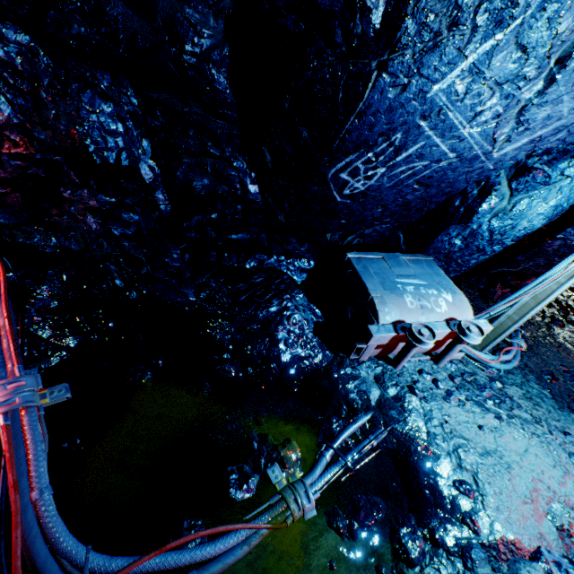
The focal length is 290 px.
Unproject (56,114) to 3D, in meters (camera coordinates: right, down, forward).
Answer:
(-2.04, -1.53, 2.55)

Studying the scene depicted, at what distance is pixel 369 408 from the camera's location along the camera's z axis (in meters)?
2.77

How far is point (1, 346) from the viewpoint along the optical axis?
185 centimetres

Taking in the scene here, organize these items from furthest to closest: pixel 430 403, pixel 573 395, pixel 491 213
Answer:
pixel 573 395 → pixel 491 213 → pixel 430 403

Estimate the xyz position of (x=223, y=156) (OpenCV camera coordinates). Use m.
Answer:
(-0.75, -1.55, 3.41)

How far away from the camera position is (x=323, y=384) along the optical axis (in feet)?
9.30

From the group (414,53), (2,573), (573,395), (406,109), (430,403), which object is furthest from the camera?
(573,395)

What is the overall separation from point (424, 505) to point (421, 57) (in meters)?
3.27

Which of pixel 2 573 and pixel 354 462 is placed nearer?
pixel 2 573

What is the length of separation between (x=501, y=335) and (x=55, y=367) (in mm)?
4752

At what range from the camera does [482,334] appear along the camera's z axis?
3.06m

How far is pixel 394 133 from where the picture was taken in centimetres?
262

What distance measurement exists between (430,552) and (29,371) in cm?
297

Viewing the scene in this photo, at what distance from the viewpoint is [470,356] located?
3.83 metres

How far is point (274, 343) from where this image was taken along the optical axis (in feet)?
9.38

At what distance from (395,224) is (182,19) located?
3278 millimetres

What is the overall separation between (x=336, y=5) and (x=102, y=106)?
219 cm

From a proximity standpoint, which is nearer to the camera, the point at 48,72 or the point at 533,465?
the point at 48,72

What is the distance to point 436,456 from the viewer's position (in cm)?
255

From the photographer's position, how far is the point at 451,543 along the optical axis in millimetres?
2041

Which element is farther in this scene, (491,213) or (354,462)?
(491,213)

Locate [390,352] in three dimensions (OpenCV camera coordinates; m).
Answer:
(1.19, 0.76, 3.30)

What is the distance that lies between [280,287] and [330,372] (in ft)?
3.45
